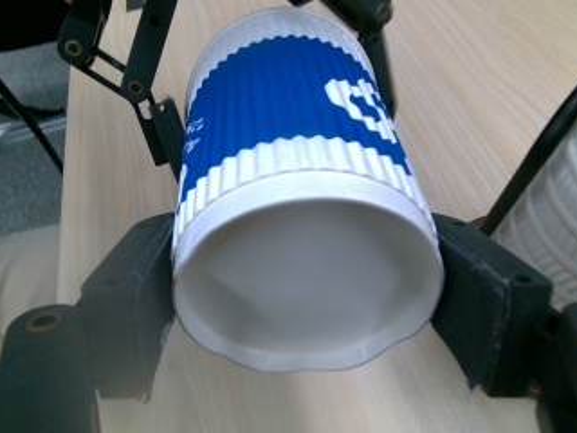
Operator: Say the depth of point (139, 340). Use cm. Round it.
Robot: 7 cm
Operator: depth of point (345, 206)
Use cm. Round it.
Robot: 7 cm
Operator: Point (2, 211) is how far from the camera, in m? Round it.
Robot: 1.06 m
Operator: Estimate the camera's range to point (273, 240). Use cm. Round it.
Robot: 7 cm
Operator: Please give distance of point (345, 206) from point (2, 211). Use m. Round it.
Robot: 1.29 m
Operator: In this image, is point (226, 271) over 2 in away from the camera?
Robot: yes
